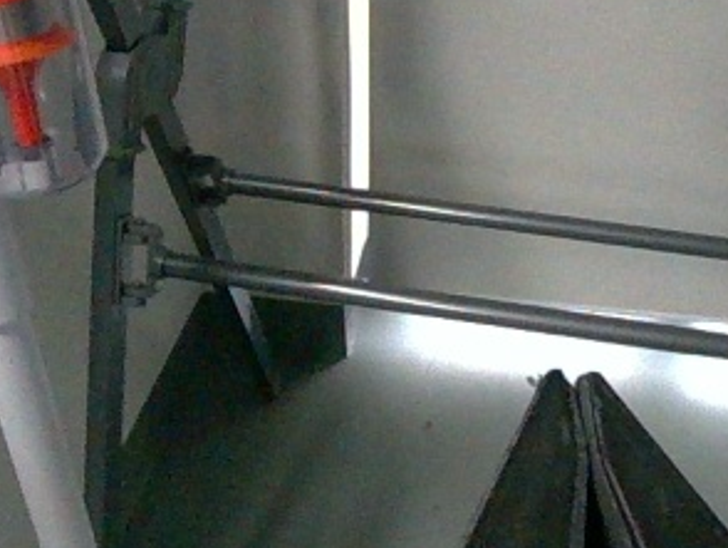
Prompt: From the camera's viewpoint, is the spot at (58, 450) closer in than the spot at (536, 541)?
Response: no

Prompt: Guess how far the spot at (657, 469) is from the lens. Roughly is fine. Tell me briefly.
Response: Looking through the camera, the spot at (657, 469) is about 8 centimetres away.

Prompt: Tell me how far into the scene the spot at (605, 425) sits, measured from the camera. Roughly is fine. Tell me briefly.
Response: In camera coordinates, the spot at (605, 425) has a depth of 9 centimetres.

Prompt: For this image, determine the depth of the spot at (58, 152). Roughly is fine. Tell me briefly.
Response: The spot at (58, 152) has a depth from the camera of 62 centimetres.

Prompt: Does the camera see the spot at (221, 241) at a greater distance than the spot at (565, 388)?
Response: yes

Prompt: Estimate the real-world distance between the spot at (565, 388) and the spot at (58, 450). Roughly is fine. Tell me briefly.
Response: The spot at (565, 388) and the spot at (58, 450) sit about 70 centimetres from each other.

